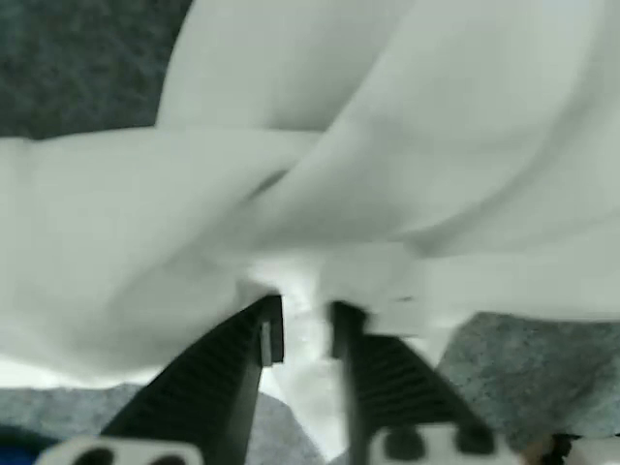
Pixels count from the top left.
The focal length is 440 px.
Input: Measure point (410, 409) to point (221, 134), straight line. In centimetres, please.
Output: 9.1 centimetres
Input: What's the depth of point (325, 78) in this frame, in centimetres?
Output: 12.2 centimetres
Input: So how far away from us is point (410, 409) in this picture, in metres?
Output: 0.114 metres
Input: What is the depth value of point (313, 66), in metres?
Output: 0.119 metres
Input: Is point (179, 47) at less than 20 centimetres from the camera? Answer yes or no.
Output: Yes
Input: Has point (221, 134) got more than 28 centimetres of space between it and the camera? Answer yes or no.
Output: No
